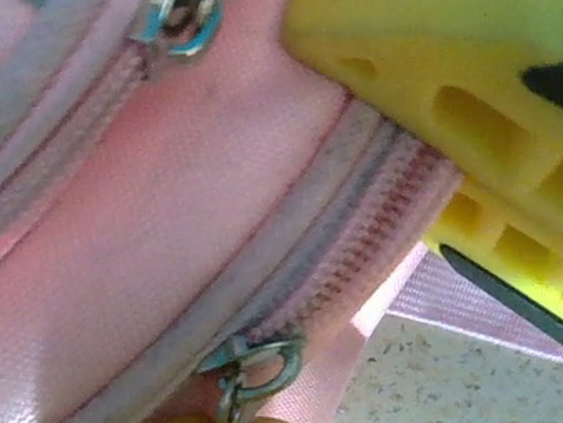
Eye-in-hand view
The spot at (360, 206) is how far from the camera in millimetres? 81 mm
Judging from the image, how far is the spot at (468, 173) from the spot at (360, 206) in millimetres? 13 mm
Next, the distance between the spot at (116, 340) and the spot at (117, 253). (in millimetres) 10 mm
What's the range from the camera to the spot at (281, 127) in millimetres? 80 mm
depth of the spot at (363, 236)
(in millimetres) 82 mm
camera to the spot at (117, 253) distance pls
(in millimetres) 77 mm
